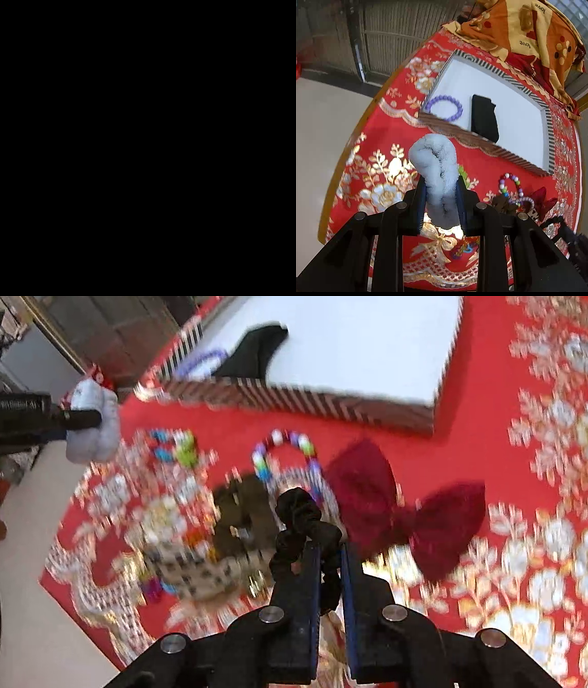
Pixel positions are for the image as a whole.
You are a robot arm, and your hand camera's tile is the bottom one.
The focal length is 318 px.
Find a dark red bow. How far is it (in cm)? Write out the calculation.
Pixel: (401, 512)
Edges: (329, 484), (472, 538)
Span in the image = √((472 - 329)² + (538 - 484)²) = 153 px
Actual span ≈ 9.8 cm
Distance from the camera = focal length · actual span / span in the image = 318 · 9.8 / 153 = 20.4 cm
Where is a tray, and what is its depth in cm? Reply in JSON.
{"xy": [310, 408], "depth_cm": 26.9}
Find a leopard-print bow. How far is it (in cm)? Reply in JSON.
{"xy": [197, 569], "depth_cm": 20.0}
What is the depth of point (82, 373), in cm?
206.0
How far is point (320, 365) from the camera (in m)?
0.308
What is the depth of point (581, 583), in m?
0.149
